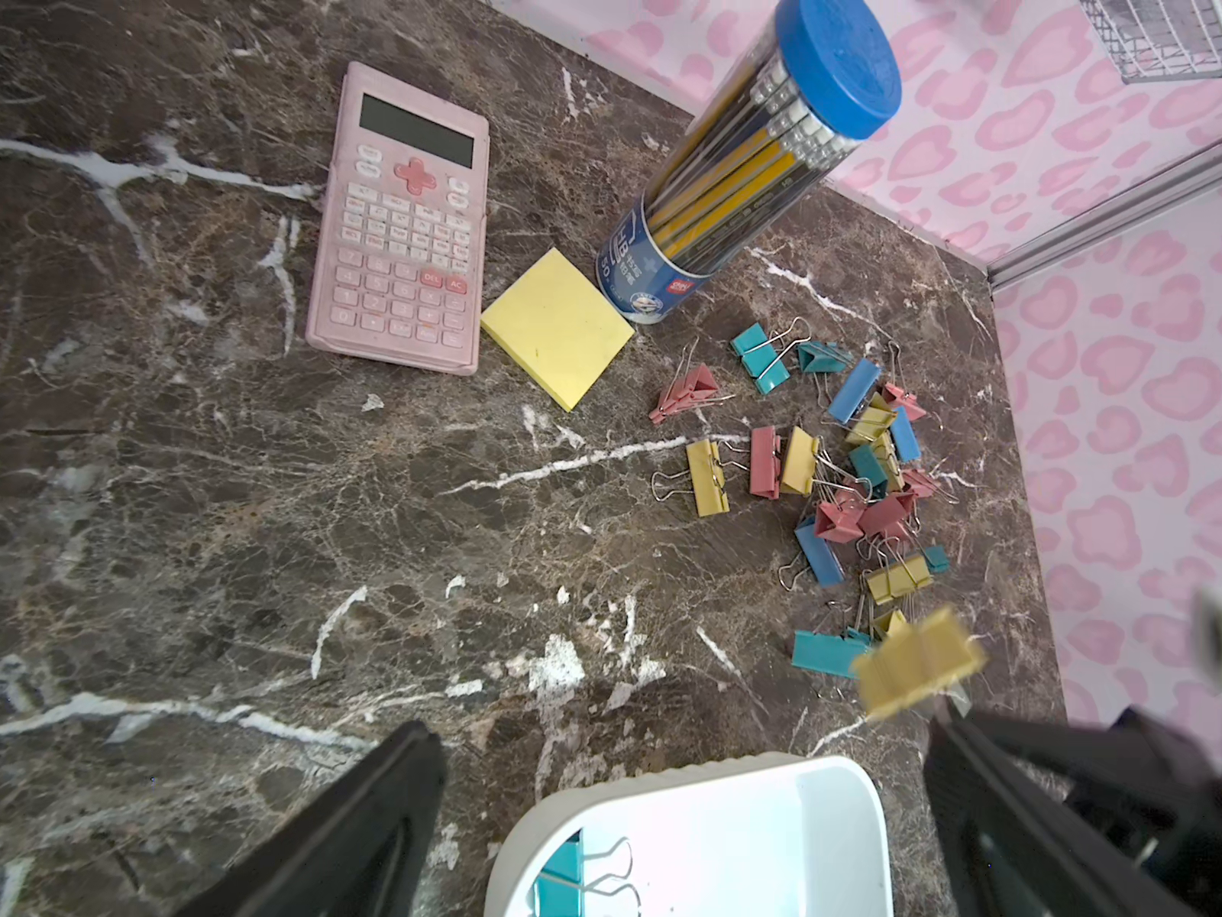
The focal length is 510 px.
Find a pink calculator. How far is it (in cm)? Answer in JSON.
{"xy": [398, 265], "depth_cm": 28.2}
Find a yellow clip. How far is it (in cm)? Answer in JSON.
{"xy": [703, 460], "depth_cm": 37.3}
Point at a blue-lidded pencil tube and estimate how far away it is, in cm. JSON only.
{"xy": [810, 90], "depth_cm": 21.5}
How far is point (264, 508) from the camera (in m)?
0.243
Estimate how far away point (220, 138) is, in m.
0.263
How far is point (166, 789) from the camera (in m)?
0.208
